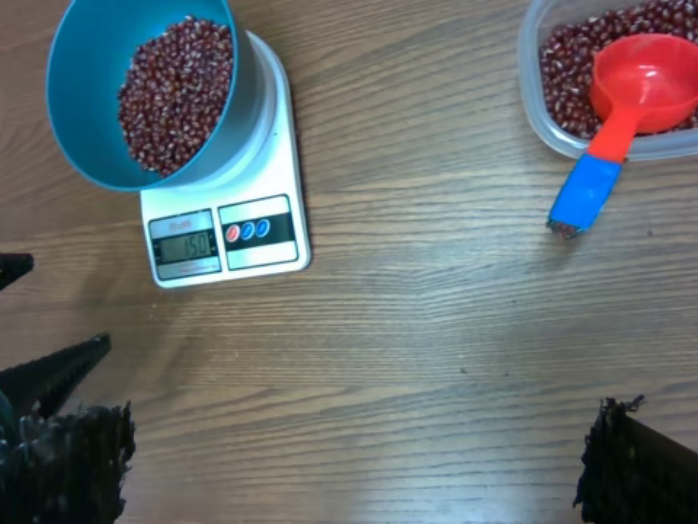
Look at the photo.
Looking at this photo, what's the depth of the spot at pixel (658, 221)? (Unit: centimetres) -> Roughly 31.6 cm.
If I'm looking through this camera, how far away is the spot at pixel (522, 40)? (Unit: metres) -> Somewhere near 0.279 m.
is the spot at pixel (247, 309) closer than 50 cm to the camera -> yes
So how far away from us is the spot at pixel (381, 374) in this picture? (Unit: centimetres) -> The camera is 37.7 cm from the spot at pixel (381, 374).
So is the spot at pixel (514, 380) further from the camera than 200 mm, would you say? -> yes
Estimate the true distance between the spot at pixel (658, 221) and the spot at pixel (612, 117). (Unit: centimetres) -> roughly 9.8 cm
